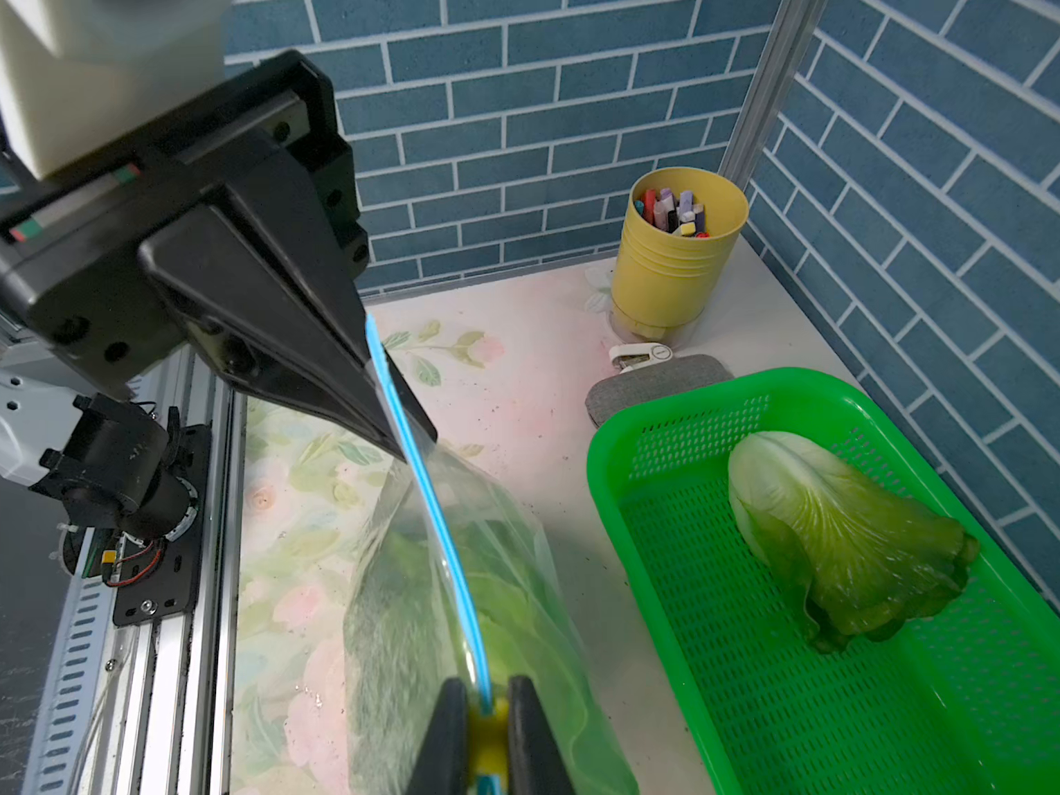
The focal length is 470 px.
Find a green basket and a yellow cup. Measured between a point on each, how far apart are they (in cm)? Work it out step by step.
Green basket: at (964, 725), depth ≈ 36.0 cm
Yellow cup: at (669, 266), depth ≈ 46.9 cm
Offset in the image plane ≈ 41.0 cm
Depth offset = 46.9 - 36.0 = 10.9 cm
Total distance = √(offset in the image plane² + depth offset²) = √(41.0² + 10.9²) = 42.4 cm
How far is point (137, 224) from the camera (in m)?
0.103
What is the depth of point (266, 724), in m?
0.391
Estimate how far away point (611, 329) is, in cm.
59.8
